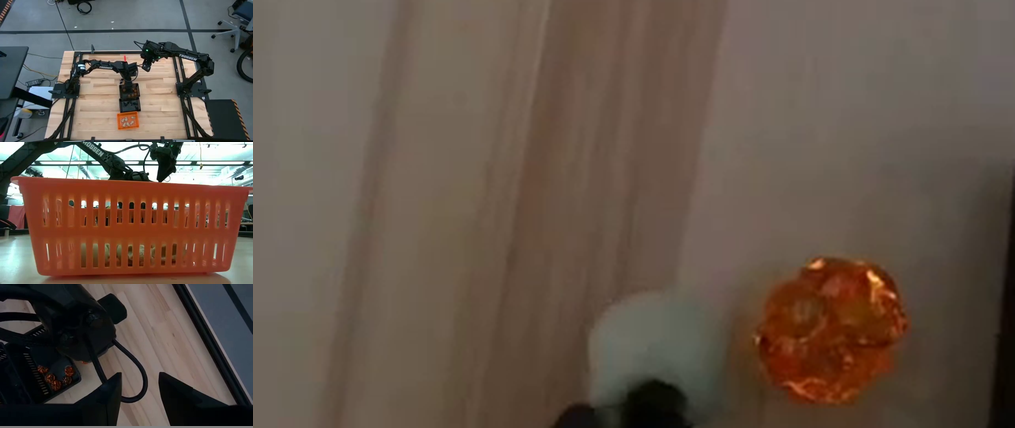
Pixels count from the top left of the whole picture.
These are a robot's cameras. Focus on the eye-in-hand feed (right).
grip width for the orange trinket @ (829, 327): 0.02 m
range to the orange trinket @ (829, 327): 0.11 m
